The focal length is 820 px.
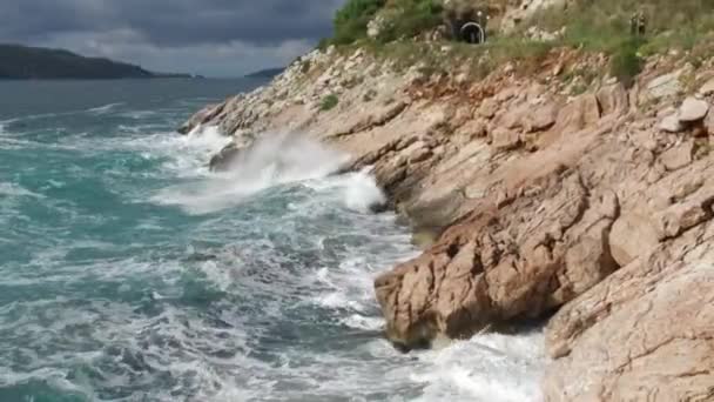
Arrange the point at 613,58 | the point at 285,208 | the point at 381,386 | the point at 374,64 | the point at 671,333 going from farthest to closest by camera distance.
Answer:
the point at 374,64
the point at 285,208
the point at 613,58
the point at 381,386
the point at 671,333

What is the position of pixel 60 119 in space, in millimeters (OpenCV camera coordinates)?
(-27530, -7577, 76438)

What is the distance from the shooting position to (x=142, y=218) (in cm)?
3053

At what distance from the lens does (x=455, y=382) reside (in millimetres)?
14539

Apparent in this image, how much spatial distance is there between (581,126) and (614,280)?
32.5 feet

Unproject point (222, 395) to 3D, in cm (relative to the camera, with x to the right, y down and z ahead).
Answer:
(-243, 351, 1488)

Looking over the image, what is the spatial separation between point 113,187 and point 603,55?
22317mm

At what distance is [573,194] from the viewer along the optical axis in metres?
17.1

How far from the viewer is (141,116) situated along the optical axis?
77562 millimetres

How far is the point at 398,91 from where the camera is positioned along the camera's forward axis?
33.8 m

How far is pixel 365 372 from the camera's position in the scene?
15.6 meters

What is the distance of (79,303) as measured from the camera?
2027 centimetres

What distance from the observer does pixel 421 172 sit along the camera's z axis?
28.1 meters

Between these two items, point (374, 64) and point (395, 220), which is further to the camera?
point (374, 64)

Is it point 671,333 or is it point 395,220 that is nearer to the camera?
point 671,333

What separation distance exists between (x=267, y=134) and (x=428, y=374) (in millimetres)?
25755

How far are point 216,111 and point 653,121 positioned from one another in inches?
1598

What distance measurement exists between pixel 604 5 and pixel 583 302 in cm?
2207

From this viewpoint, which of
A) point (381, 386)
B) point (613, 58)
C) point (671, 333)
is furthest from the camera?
point (613, 58)

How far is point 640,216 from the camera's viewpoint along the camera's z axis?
605 inches

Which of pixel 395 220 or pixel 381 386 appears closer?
pixel 381 386

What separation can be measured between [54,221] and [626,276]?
73.9 ft

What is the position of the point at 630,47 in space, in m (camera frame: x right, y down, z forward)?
(8.22, -4.62, 24.80)
